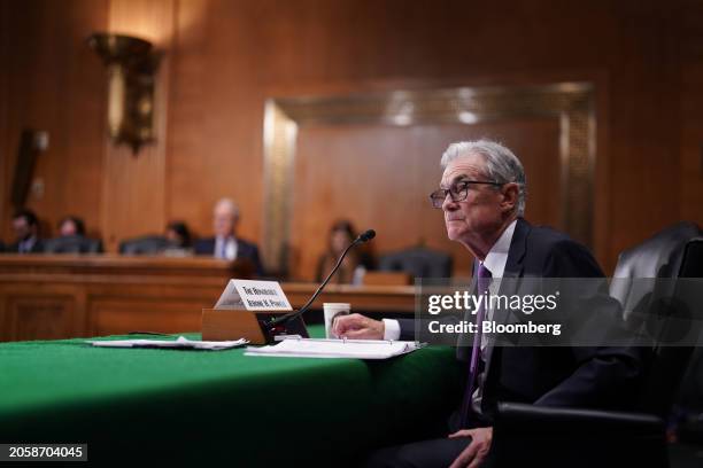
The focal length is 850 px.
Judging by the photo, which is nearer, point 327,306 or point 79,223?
point 327,306

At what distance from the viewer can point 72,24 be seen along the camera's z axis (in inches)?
333

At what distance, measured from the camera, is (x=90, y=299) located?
461 cm

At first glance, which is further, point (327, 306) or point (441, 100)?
point (441, 100)

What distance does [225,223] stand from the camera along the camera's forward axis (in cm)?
688

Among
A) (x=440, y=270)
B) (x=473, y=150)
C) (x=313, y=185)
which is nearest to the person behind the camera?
(x=473, y=150)

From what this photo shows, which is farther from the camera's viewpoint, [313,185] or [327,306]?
[313,185]

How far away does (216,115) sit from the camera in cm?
788

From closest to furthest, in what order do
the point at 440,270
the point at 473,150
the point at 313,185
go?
the point at 473,150
the point at 440,270
the point at 313,185

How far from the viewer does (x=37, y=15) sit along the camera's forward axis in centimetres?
856

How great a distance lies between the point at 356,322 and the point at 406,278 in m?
3.29

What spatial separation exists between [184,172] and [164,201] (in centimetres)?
33

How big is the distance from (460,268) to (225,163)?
239cm

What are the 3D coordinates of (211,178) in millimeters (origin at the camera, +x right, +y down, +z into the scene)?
(-1297, -518, 7859)

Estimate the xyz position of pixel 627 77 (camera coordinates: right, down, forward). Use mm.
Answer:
(2202, -1250, 6742)

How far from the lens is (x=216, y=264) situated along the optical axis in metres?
4.47

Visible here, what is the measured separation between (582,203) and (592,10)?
1.56 metres

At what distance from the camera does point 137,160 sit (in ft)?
26.6

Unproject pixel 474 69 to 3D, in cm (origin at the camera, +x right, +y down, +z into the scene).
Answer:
(105, -140, 716)

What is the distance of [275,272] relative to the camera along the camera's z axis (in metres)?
7.52

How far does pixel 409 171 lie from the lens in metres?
7.34

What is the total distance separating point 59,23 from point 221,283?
17.1ft

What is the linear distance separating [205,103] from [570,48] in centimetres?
334
